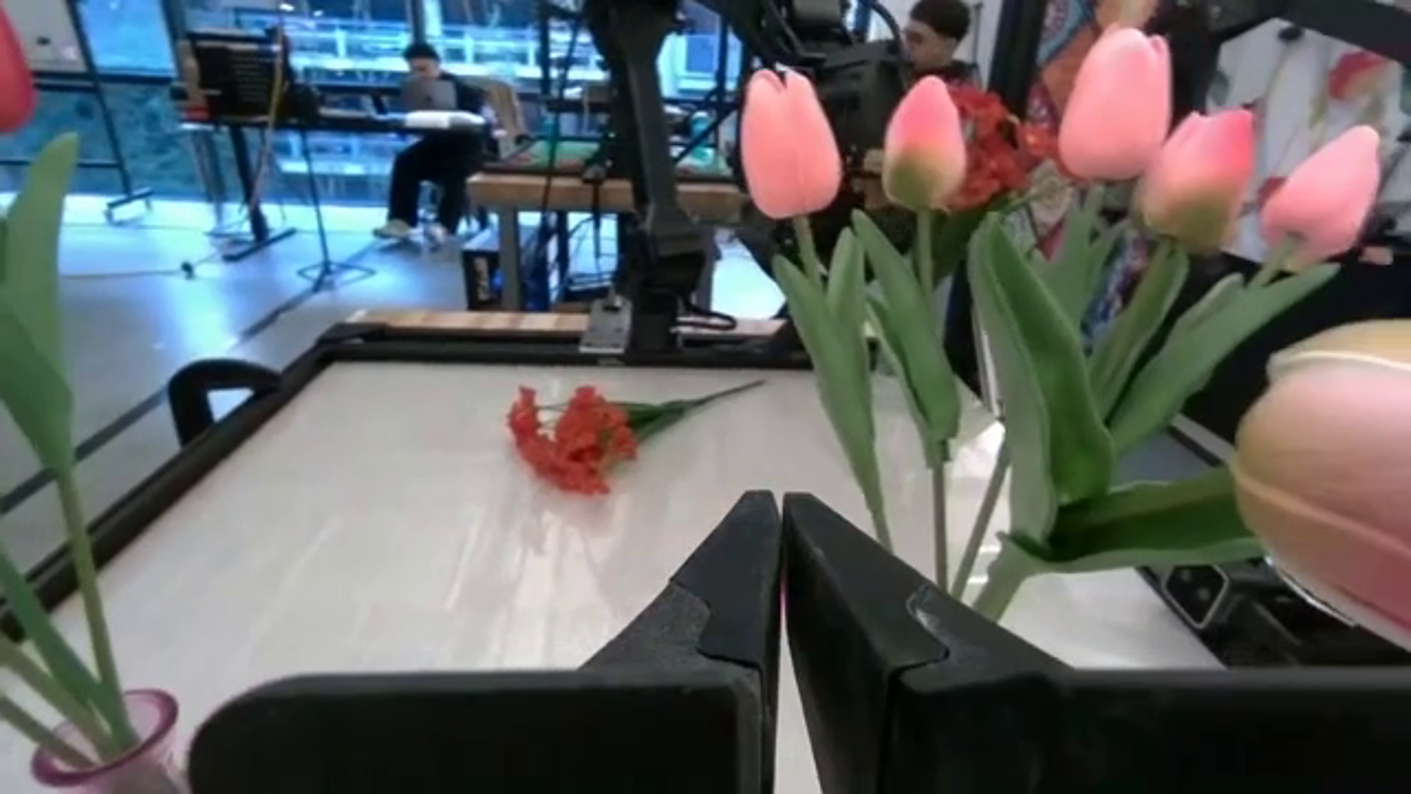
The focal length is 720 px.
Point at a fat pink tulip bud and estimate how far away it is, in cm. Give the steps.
Position in the image: (790, 162)
Endpoints: (768, 71), (804, 214)
Span in pixels = √((804 − 768)² + (214 − 71)²) = 147 px
Actual span ≈ 4.7 cm
Depth = focal length × actual span ÷ span in pixels = 720 × 4.7 ÷ 147 = 23.0 cm
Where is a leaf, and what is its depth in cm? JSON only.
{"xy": [1193, 353], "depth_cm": 24.9}
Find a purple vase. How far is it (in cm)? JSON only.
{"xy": [155, 704], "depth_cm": 24.6}
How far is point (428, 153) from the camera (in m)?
3.680
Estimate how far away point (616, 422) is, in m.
0.625
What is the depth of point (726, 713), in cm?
3.5
